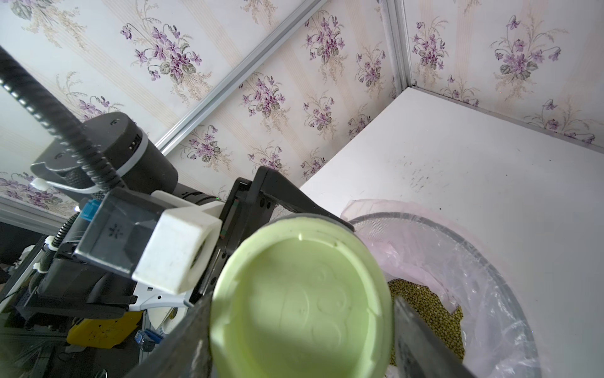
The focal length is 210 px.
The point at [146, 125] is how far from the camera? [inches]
The point at [146, 125] sits about 20.2 inches away.
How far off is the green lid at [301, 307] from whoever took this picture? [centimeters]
9.3 centimeters.
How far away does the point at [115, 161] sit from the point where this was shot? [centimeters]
14.0 centimeters, roughly.
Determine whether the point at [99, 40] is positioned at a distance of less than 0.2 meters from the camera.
no
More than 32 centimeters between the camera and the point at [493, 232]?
yes
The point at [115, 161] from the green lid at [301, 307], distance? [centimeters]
Somewhere around 14.8 centimeters.
